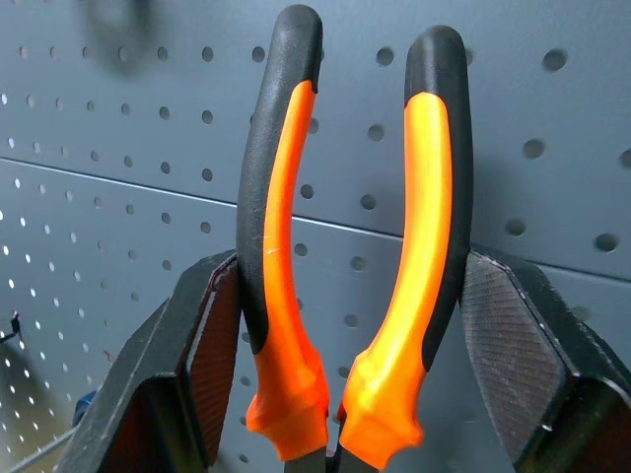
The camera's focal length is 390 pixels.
Comparing how far the pliers at (433, 197) and the spot at pixel (590, 29) are from the camera, the nearer is the pliers at (433, 197).
Comparing how far the spot at pixel (204, 439) and the spot at pixel (24, 110) are from the camera, the nearer is the spot at pixel (204, 439).
Comparing how far the spot at pixel (95, 285) and the spot at pixel (523, 110) are from the camera, the nearer is the spot at pixel (523, 110).
